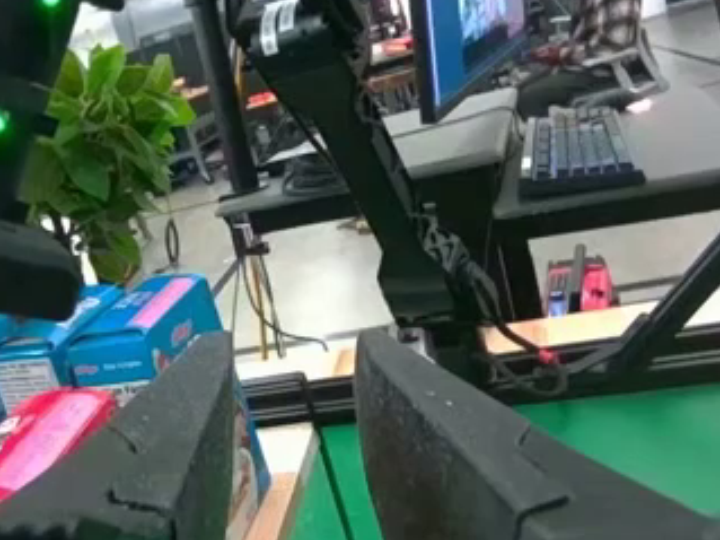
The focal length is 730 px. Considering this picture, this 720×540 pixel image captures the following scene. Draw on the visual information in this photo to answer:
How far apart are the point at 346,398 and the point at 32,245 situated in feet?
1.718

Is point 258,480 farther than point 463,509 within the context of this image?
Yes

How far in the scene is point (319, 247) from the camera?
4.054 m

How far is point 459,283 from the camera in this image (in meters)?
0.666

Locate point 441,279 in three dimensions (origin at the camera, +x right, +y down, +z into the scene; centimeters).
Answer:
(6.5, 0.7, 64.4)

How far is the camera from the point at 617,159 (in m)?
1.090

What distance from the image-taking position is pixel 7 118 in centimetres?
28.9

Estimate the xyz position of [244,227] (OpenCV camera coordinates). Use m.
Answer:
(-0.198, -0.073, 1.233)

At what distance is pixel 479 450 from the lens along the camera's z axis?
73mm

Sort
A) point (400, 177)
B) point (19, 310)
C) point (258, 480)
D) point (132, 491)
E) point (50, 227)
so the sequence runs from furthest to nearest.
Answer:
point (400, 177) > point (50, 227) > point (258, 480) > point (19, 310) > point (132, 491)

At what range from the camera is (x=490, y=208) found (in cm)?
108.8

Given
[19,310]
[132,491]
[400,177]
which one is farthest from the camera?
[400,177]

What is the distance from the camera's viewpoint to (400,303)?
26.37 inches

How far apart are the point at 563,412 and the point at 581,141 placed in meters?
0.646

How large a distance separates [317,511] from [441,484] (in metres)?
0.561

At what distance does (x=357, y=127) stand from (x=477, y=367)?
0.278m

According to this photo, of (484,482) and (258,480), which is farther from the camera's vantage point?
(258,480)

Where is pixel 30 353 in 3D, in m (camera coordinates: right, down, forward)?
(-0.143, 0.037, 0.301)

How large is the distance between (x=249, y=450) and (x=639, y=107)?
1297mm

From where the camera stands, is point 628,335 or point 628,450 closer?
point 628,450

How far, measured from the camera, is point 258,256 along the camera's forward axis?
1331mm

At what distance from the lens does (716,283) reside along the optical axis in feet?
2.132
